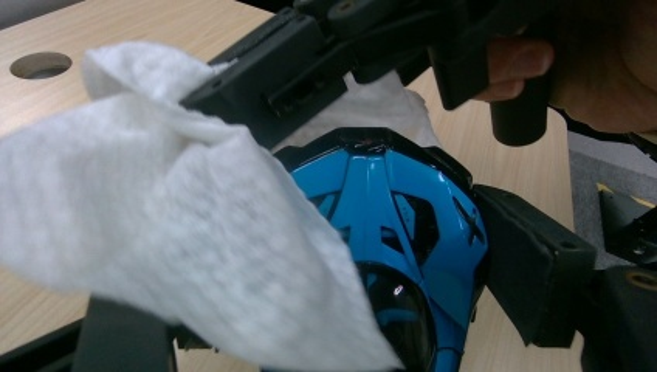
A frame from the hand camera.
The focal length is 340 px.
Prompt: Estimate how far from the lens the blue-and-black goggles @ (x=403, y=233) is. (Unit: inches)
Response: Approx. 3.5 in.

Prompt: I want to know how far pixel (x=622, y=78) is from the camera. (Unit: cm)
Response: Approx. 10.8 cm.

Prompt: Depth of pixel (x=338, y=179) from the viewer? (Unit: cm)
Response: Approx. 9.0 cm.

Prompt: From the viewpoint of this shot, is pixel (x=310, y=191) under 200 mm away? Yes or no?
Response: Yes.

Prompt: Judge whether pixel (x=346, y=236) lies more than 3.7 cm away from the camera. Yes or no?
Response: Yes.

